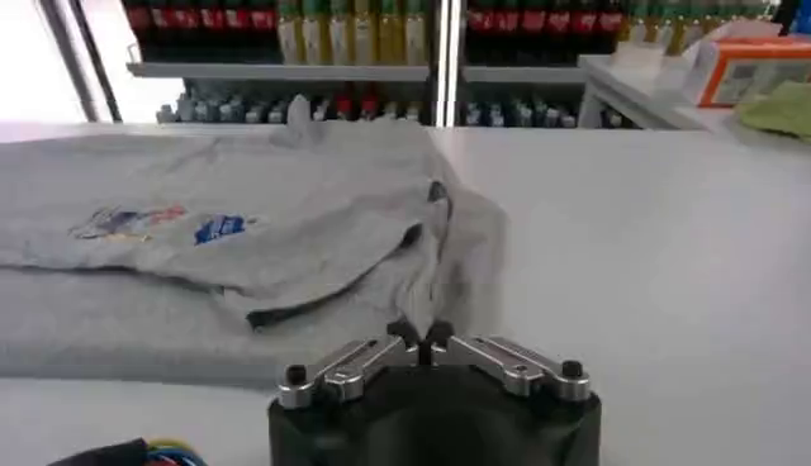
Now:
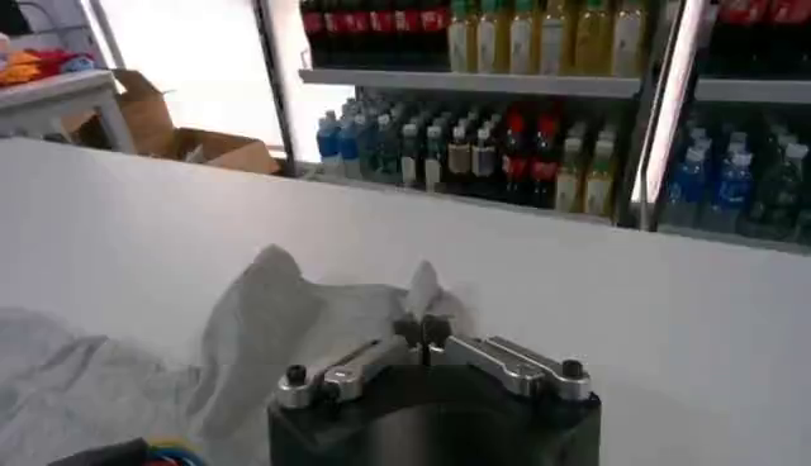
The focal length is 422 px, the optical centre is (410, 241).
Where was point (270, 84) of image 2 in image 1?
[70, 84]
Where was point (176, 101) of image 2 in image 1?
out of view
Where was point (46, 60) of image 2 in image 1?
out of view
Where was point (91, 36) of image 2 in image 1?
out of view
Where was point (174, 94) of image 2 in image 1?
out of view
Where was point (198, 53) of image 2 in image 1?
out of view
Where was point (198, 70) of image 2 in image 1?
out of view
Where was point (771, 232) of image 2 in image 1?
hidden
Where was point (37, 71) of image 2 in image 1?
out of view
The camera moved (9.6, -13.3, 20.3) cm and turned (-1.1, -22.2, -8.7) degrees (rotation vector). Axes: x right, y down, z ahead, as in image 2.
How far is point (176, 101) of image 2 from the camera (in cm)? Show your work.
In image 1: out of view, so can't triangulate
Estimated depth: about 250.6 cm
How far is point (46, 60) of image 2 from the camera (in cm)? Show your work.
In image 1: out of view, so can't triangulate
Estimated depth: about 104.2 cm
